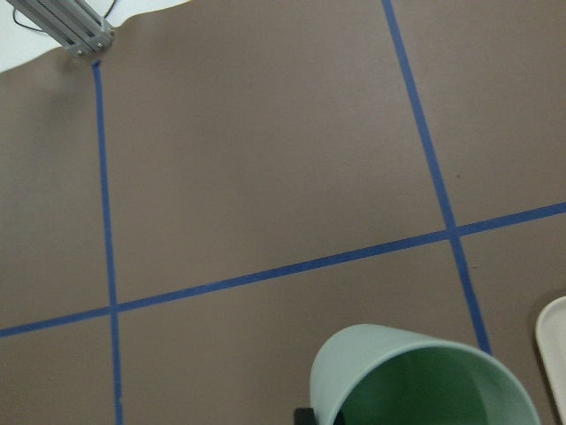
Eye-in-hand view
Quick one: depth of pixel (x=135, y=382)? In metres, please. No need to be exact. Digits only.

0.40

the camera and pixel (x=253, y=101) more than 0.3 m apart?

yes

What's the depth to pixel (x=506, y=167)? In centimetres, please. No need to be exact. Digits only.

41

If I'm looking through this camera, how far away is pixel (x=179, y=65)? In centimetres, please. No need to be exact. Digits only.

47

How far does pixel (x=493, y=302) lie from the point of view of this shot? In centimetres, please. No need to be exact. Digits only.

38

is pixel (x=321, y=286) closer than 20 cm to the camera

no

